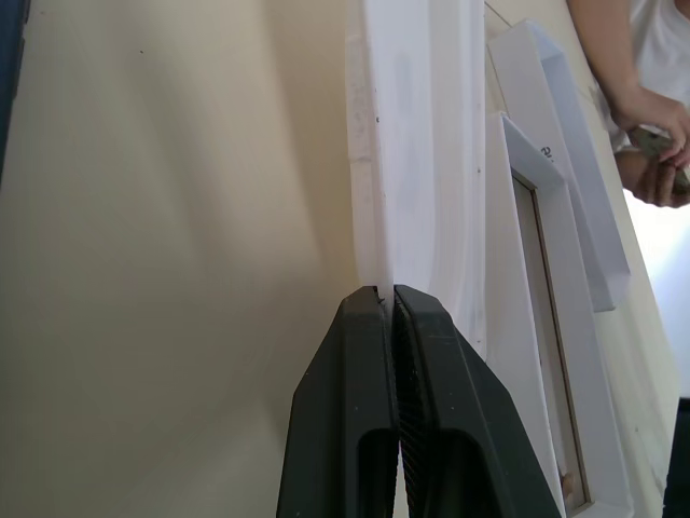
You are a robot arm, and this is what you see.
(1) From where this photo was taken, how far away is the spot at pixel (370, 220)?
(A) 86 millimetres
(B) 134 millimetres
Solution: (A) 86 millimetres
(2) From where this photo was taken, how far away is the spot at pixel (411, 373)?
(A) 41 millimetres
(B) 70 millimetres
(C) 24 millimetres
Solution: (B) 70 millimetres
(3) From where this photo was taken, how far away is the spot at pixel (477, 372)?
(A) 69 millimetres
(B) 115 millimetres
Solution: (A) 69 millimetres
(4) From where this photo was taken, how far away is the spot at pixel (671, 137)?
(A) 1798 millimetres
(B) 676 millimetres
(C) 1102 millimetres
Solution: (B) 676 millimetres
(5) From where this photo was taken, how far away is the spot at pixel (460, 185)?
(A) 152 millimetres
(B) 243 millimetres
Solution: (A) 152 millimetres
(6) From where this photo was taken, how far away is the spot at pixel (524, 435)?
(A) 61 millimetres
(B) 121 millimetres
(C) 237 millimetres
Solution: (A) 61 millimetres
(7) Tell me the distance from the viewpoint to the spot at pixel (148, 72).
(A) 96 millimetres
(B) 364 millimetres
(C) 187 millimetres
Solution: (A) 96 millimetres
